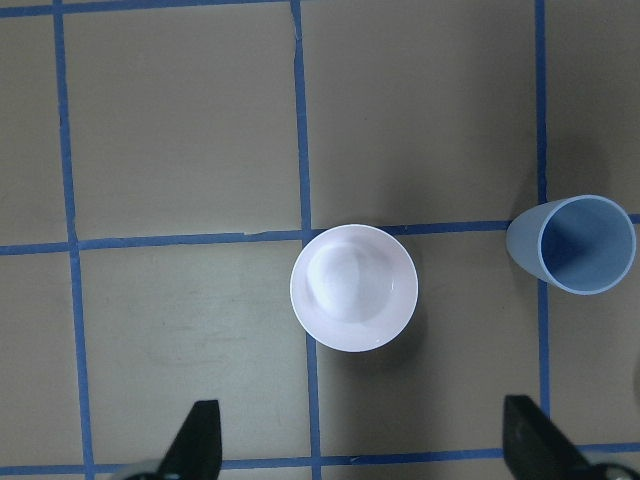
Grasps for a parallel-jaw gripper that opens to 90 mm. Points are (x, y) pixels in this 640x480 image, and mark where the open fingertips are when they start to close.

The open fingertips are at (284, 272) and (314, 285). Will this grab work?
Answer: Yes

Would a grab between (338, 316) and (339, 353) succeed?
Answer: Yes

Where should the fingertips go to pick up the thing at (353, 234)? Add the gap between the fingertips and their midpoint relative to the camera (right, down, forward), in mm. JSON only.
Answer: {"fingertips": [[375, 275], [418, 259]], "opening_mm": 46, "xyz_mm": [73, 25, 458]}

